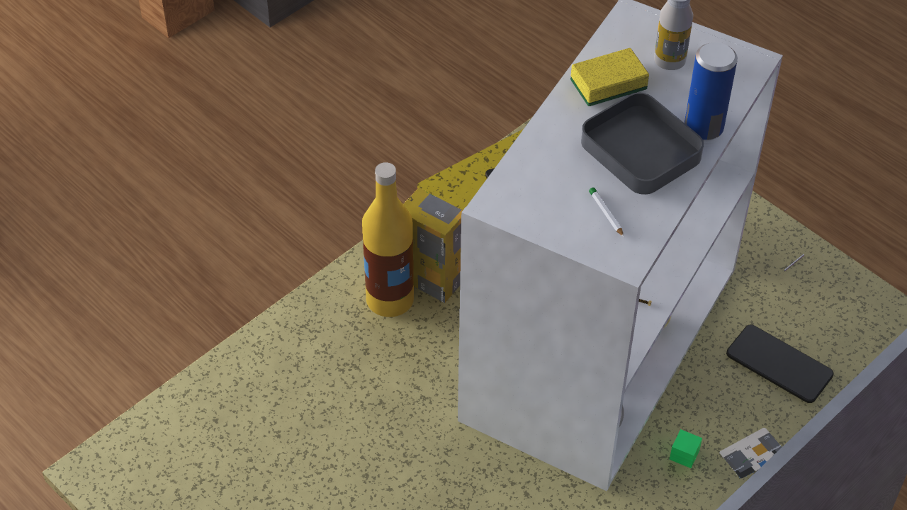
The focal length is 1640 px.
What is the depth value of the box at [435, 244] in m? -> 2.50 m
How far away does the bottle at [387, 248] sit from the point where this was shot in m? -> 2.45 m
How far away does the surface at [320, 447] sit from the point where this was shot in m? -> 2.42 m
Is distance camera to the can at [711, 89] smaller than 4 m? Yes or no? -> yes
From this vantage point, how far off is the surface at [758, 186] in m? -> 3.65 m
